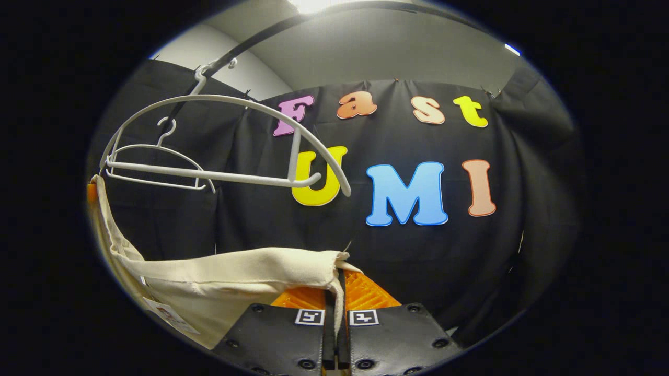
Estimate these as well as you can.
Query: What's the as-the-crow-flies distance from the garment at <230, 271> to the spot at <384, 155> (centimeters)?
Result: 70.8 centimetres.
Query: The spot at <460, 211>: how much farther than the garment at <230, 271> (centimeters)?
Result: 41.3 centimetres.
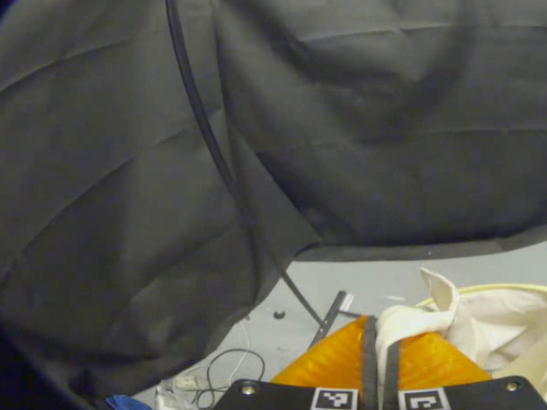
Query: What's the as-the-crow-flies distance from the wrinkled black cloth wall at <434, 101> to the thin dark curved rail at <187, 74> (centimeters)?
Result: 62.1 centimetres.
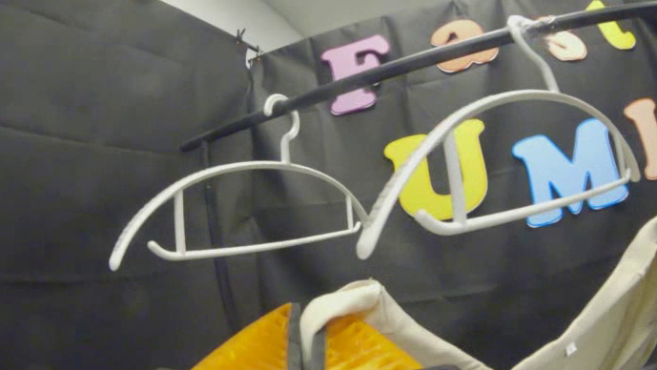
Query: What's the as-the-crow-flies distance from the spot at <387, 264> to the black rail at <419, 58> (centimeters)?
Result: 70.0 centimetres.
